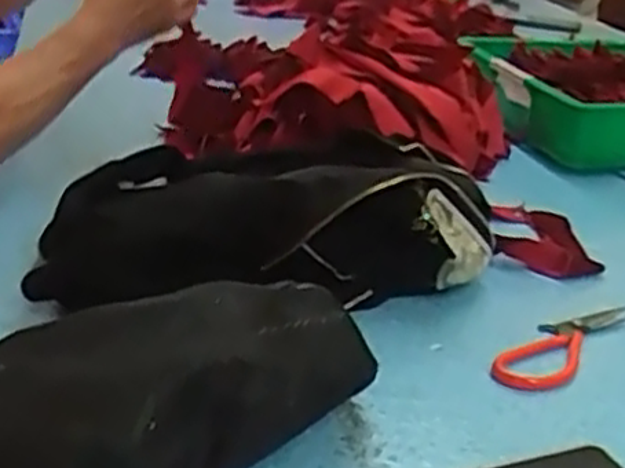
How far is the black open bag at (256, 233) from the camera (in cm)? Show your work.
Endpoints: (40, 236), (491, 233)
Physical span ≈ 36.0 cm
Apparent span = √((491 − 40)² + (236 − 233)²) = 451 px
Focal length ≈ 900 px
Distance from the camera = focal length × physical span / apparent span = 900 × 36.0 / 451 = 71.8 cm
